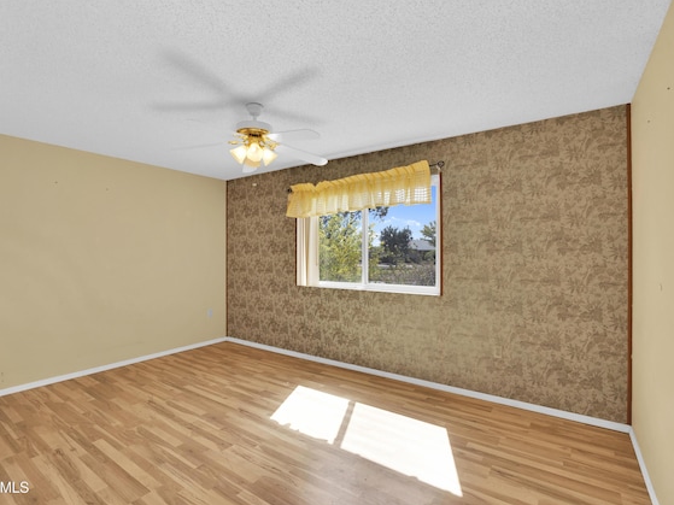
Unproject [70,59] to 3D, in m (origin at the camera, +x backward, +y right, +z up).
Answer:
(-1.90, -1.53, 1.10)

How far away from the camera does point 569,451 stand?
2252mm

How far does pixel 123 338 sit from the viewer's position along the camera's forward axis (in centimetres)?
382

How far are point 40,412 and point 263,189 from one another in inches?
124

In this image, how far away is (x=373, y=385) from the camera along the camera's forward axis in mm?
3310

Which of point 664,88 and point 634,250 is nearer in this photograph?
point 664,88

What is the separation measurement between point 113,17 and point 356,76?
50.6 inches

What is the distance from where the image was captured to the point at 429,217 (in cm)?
343

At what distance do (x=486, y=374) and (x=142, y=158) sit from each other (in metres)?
4.21

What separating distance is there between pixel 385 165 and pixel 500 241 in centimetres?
137

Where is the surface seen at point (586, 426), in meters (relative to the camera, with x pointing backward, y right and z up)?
(-2.57, 1.85, -1.29)

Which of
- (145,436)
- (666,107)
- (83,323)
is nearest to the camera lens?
(666,107)

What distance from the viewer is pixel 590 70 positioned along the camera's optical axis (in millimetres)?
2078

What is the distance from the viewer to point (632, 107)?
8.01 ft

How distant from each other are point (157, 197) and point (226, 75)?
2.65 m

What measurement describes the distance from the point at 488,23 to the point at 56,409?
13.1ft

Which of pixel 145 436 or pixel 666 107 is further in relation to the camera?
pixel 145 436

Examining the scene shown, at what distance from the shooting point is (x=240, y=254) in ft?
15.8

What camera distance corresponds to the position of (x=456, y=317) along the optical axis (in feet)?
10.3

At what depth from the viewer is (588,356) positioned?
261 centimetres

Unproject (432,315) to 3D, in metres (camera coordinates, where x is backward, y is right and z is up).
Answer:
(-3.26, 0.90, -0.60)

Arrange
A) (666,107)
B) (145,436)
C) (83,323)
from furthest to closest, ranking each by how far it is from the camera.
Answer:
(83,323)
(145,436)
(666,107)

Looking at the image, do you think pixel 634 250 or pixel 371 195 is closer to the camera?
pixel 634 250
